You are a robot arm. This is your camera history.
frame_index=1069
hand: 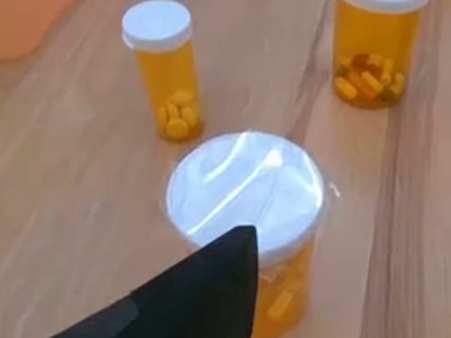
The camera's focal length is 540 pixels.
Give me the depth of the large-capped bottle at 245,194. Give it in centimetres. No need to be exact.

15 cm

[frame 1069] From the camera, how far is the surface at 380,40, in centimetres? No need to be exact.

23 cm

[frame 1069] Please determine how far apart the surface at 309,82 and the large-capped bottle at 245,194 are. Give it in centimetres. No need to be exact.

14 cm

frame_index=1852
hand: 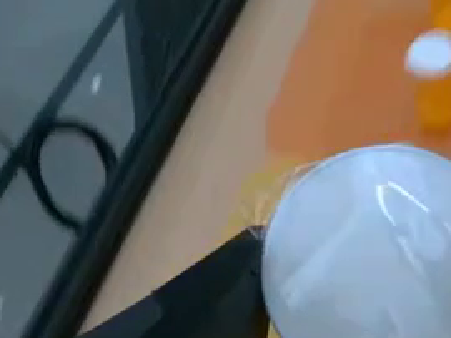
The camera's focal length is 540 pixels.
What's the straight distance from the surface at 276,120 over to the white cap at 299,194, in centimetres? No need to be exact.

27 cm

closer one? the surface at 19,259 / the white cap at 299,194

The white cap at 299,194

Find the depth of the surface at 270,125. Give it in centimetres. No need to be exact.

36 cm

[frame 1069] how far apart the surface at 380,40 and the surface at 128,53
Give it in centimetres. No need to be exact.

14 cm

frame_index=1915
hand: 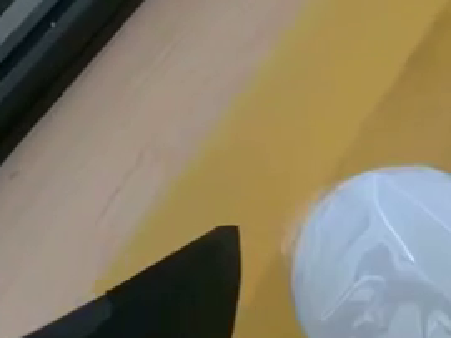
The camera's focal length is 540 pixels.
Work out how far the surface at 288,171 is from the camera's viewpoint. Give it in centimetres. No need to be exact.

17 cm

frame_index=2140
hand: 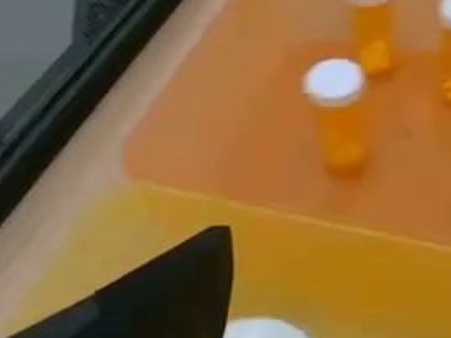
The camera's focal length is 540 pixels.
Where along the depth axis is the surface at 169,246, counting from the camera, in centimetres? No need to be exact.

24 cm

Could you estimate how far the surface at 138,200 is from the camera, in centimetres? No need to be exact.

23 cm

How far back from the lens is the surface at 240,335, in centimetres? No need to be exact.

17 cm

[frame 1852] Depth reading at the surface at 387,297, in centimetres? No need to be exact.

8 cm

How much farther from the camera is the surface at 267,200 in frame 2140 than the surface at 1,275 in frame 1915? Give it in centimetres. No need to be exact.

8 cm

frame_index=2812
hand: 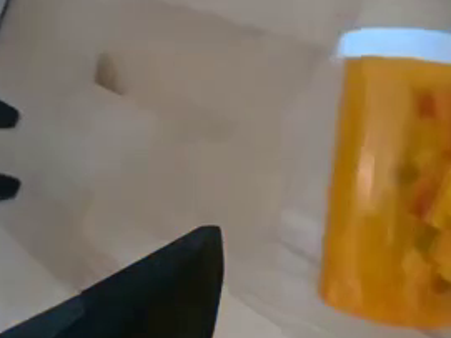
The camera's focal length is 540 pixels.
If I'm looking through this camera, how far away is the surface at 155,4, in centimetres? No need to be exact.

25 cm

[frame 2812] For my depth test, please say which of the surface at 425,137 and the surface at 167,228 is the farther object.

The surface at 167,228

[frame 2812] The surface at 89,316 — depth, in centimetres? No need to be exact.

7 cm

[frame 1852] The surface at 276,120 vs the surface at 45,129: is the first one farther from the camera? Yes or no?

No

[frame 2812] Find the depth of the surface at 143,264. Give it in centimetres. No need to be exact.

9 cm

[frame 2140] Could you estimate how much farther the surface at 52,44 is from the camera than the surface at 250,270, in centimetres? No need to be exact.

180 cm

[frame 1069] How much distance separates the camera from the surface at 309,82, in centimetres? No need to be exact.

28 cm

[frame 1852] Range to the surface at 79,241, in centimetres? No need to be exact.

34 cm

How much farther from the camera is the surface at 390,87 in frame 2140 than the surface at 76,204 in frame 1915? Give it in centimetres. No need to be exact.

11 cm

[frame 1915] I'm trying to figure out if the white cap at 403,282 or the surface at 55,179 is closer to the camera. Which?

The white cap at 403,282

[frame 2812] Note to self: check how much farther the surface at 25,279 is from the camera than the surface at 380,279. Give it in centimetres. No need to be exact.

17 cm

